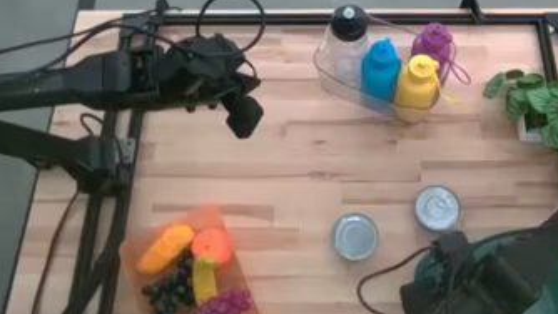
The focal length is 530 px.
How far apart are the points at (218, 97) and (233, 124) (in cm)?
4.7
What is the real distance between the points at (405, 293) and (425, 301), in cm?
3.2
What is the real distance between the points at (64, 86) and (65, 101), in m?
0.025
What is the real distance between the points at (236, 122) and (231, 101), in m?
0.038
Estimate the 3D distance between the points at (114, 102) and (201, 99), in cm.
13.1
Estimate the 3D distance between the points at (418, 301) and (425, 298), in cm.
1.2
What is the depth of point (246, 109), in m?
0.786
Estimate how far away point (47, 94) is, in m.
0.675
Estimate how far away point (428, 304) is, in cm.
78.6
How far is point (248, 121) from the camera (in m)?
0.787
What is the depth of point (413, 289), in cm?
78.9
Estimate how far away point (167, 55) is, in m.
0.693
